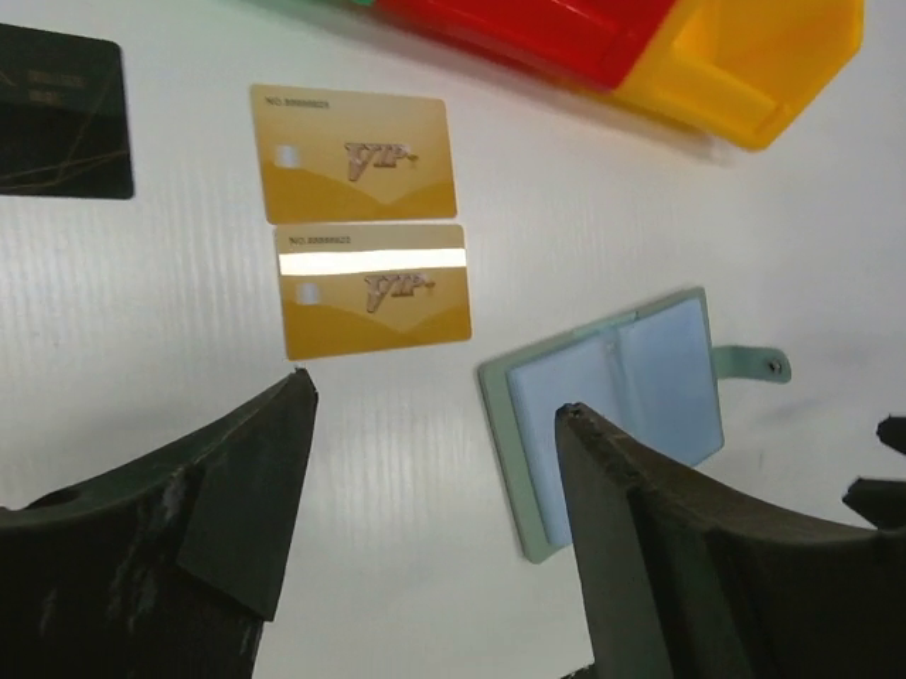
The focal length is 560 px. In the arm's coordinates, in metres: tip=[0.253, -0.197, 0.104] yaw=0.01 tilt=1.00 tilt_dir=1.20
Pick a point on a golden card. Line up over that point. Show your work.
Golden card: at (344, 156)
Where the gripper would land: (333, 396)
Error right in the picture: about 0.004 m
Error up in the picture: about 0.099 m
Picture right, in the arm's axes = (cos(yaw), sin(yaw)) = (cos(0.01), sin(0.01)) = (1.000, 0.010)
Picture up, in the arm's axes = (-sin(yaw), cos(yaw)) = (-0.010, 1.000)
Move = error right * picture right + error up * picture up = 0.004 * (1.000, 0.010) + 0.099 * (-0.010, 1.000) = (0.003, 0.099) m
Goal = tip + move = (0.253, -0.197) + (0.003, 0.099) = (0.256, -0.098) m
Distance to move = sqrt(0.003^2 + 0.099^2) = 0.099 m
Lined up already (within 0.02 m)? 0.099 >= 0.02, so no
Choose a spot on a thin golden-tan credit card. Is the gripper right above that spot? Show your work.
Thin golden-tan credit card: at (363, 286)
Where the gripper would land: (333, 396)
Error right in the picture: about 0.012 m
Error up in the picture: about 0.045 m
Picture right, in the arm's axes = (cos(yaw), sin(yaw)) = (cos(0.01), sin(0.01)) = (1.000, 0.010)
Picture up, in the arm's axes = (-sin(yaw), cos(yaw)) = (-0.010, 1.000)
Move = error right * picture right + error up * picture up = 0.012 * (1.000, 0.010) + 0.045 * (-0.010, 1.000) = (0.012, 0.045) m
Goal = tip + move = (0.253, -0.197) + (0.012, 0.045) = (0.265, -0.152) m
Distance to move = sqrt(0.012^2 + 0.045^2) = 0.047 m
Lined up (within 0.02 m)? 0.047 >= 0.02, so no
